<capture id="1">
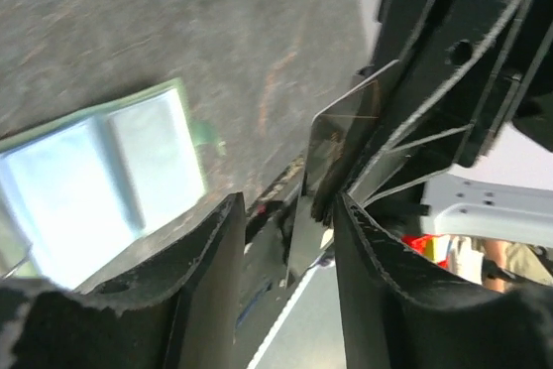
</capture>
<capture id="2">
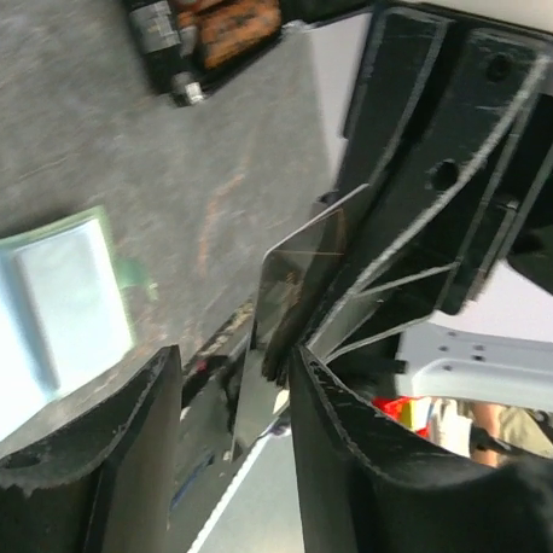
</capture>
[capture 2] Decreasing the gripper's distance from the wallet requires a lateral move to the left.
